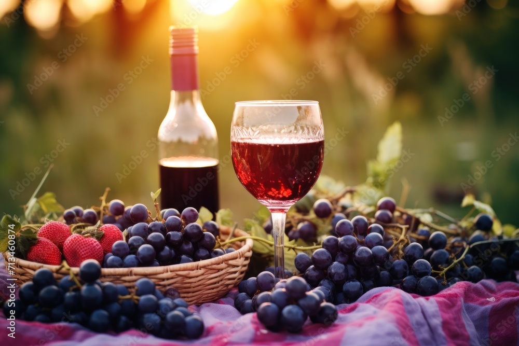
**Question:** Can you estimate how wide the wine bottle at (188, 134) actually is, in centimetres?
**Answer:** Close to 7.6 centimetres.

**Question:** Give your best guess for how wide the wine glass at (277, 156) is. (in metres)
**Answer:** 0.096 metres

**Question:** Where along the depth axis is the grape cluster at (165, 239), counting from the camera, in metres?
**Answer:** Depth: 0.781 metres.

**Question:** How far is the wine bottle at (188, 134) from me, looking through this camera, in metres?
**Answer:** Roughly 0.994 metres.

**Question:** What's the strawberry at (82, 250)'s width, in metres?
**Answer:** Close to 0.040 metres.

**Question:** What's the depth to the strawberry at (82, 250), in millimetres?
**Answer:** 754 millimetres or so.

